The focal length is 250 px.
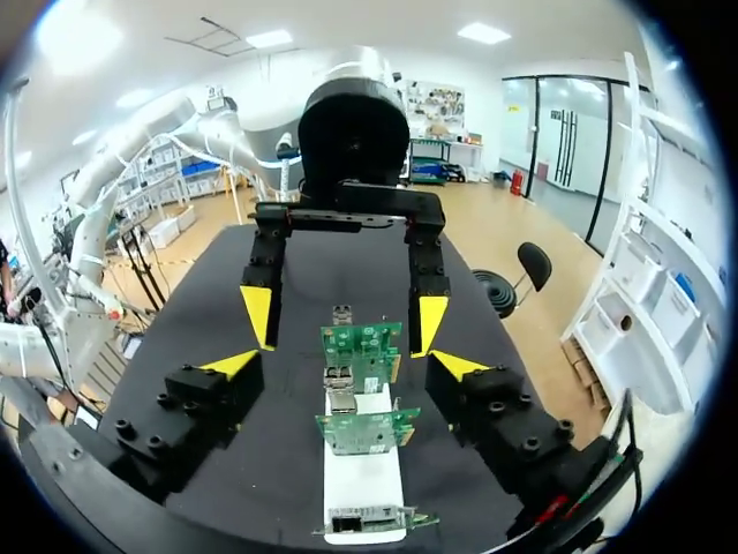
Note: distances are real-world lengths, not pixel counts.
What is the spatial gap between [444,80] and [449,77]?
0.362 feet

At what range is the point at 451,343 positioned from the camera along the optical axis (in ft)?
1.11

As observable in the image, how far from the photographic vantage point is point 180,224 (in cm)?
265.5

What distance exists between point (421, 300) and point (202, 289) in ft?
1.63

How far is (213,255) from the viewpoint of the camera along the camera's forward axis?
0.57m

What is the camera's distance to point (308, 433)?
0.24m

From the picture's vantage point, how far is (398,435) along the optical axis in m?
0.16

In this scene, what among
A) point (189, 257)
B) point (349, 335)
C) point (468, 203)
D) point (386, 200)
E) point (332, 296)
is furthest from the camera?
point (468, 203)

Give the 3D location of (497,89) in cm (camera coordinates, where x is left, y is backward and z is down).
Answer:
(-262.5, -293.4, -328.4)

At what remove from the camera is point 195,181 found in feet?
12.41

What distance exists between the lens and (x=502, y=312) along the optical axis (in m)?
0.91

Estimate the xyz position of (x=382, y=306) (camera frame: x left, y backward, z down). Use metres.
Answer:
(-0.049, -0.415, 0.064)

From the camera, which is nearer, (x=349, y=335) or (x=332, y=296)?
(x=349, y=335)

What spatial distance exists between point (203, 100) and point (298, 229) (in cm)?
482.8

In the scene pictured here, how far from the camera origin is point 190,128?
1.204 feet

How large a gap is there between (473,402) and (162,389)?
41.7 centimetres

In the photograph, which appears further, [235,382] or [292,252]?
[292,252]

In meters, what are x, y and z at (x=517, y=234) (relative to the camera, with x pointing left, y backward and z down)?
(-1.751, -2.169, -0.369)

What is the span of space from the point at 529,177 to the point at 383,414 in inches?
176.17

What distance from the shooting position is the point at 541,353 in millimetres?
1034

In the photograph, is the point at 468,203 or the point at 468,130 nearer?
the point at 468,203

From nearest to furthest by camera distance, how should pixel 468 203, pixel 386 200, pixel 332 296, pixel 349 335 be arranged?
pixel 386 200, pixel 349 335, pixel 332 296, pixel 468 203

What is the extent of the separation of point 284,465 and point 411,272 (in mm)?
250
